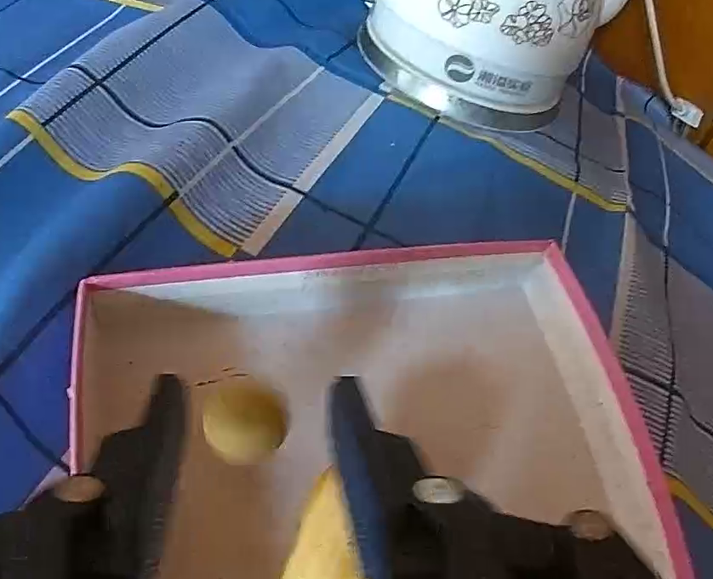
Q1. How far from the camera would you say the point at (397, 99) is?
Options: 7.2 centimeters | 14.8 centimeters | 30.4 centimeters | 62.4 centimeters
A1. 30.4 centimeters

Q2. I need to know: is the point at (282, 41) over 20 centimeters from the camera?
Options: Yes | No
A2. Yes

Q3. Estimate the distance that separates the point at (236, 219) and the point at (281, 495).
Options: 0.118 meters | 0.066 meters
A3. 0.118 meters

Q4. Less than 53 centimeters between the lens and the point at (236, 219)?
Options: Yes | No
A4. Yes

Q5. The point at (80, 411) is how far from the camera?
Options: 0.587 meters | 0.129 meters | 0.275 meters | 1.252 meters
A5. 0.129 meters

